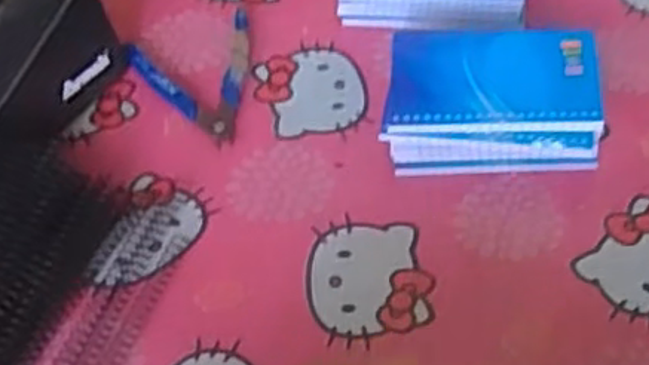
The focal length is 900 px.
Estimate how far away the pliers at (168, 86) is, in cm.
61.1
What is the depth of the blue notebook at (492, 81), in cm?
56.8
